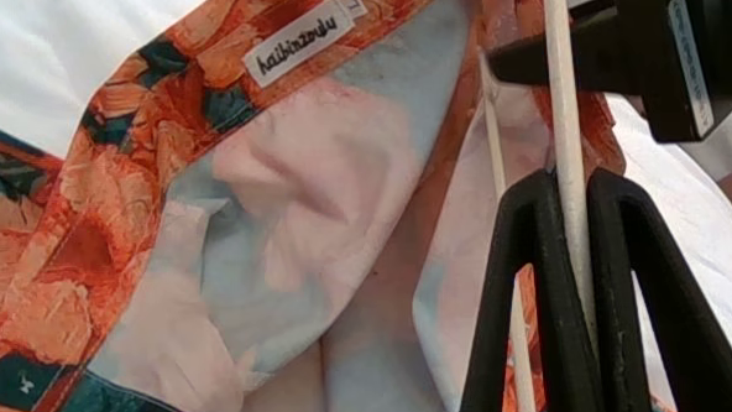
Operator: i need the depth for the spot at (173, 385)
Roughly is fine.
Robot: Roughly 30 cm.
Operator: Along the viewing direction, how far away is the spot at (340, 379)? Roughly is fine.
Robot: That's 31 cm.
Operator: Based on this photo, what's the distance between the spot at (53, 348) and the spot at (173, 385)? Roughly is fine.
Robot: About 4 cm.
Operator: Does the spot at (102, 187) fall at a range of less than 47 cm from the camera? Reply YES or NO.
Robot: YES
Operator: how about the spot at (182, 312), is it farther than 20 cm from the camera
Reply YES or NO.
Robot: YES
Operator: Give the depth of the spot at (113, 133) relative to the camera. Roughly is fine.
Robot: The camera is 33 cm from the spot at (113, 133).
